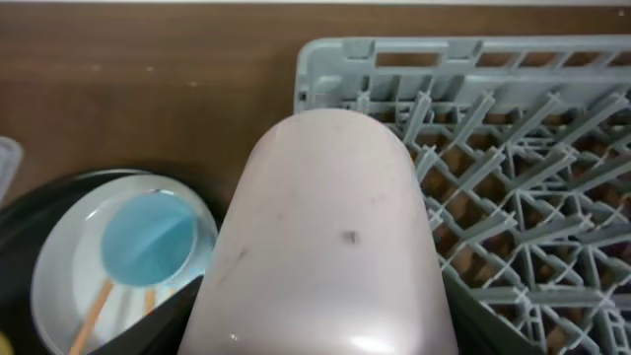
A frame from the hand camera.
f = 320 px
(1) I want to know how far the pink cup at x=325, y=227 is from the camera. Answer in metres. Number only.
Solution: 0.072
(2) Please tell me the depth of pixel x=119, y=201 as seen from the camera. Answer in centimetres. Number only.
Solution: 35.3
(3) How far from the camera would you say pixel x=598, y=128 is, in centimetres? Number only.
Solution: 33.6
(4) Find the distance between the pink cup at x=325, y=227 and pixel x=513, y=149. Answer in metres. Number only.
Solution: 0.340
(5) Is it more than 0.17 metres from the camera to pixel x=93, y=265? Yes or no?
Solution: yes
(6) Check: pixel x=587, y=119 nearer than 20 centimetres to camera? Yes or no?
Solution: no
